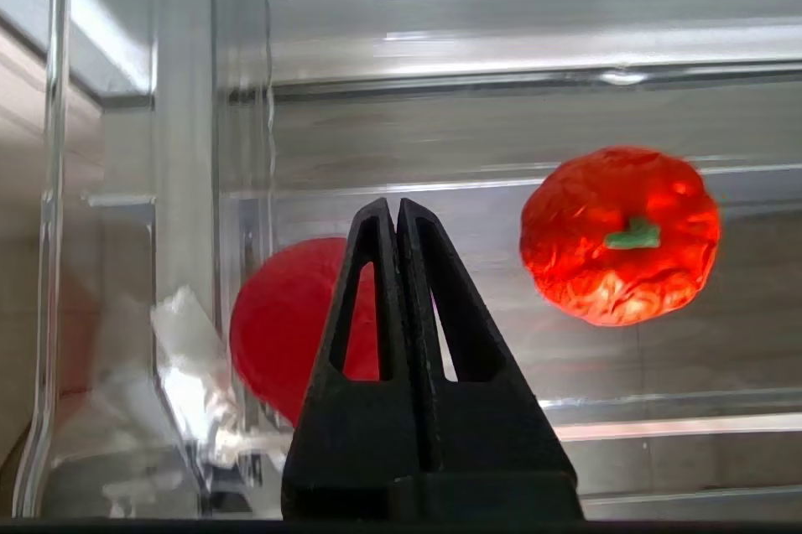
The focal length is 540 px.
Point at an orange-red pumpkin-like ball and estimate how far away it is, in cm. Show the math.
Pixel: (619, 235)
Endpoints: (527, 267), (714, 204)
Apparent span = √((714 − 527)² + (267 − 204)²) = 197 px
Actual span ≈ 7.2 cm
Distance = focal length × actual span ÷ apparent span = 540 × 7.2 ÷ 197 = 19.7 cm
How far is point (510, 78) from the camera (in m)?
0.342
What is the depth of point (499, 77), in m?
0.343
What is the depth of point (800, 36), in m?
0.307
